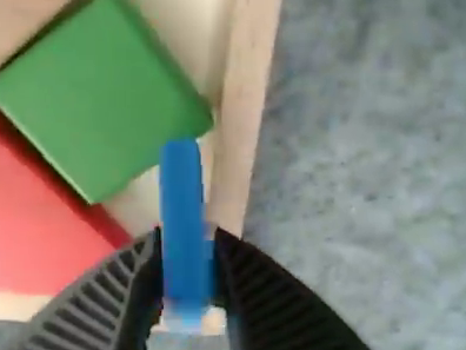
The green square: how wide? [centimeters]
approximately 3.4 cm
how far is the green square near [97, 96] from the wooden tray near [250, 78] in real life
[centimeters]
approximately 3.2 cm
